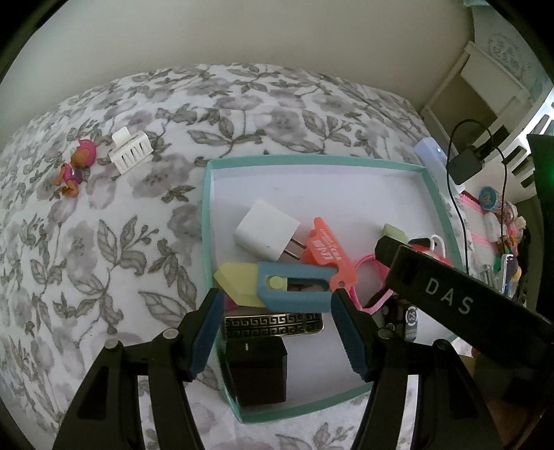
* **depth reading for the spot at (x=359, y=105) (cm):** 31.3
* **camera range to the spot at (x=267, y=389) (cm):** 12.6
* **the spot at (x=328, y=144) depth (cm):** 25.8
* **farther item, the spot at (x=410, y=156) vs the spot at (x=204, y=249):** spot at (x=410, y=156)
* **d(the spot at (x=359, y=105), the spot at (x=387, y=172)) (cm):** 16.8
